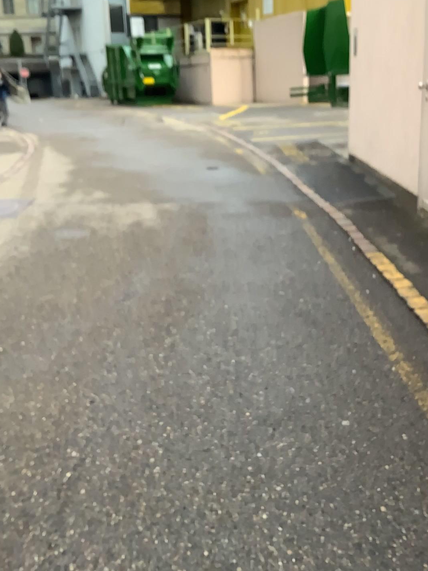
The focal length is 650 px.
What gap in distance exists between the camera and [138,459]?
2.32 metres

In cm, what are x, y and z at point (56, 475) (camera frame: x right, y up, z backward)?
(-53, -64, -225)

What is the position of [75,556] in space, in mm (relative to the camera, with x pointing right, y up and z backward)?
(-391, -762, -1885)

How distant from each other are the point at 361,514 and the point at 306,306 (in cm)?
171

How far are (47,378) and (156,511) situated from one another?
1.06 meters

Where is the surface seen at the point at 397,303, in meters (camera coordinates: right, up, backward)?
(1.05, -0.10, -3.69)

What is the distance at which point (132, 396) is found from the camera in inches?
108

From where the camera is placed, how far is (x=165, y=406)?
2.67m

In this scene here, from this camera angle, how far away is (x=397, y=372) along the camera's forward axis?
2914 mm

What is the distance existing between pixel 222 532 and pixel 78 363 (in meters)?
1.31

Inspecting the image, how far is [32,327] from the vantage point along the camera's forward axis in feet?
11.3

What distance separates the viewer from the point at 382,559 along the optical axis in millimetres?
1859

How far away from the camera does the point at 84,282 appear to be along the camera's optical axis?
4.07m

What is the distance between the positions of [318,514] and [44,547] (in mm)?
822

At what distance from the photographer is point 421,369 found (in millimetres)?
2940

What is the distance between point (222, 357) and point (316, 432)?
72 cm

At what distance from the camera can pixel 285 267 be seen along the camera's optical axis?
4.27 m
